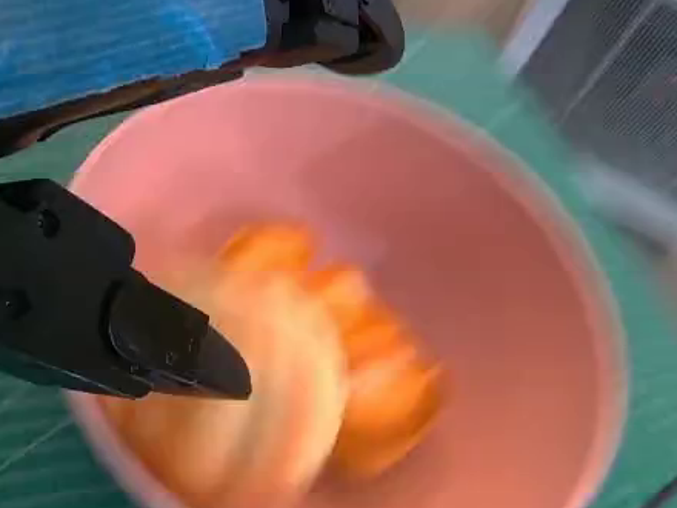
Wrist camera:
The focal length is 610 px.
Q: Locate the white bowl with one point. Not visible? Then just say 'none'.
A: none
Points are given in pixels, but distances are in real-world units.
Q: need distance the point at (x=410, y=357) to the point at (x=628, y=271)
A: 9.2 inches
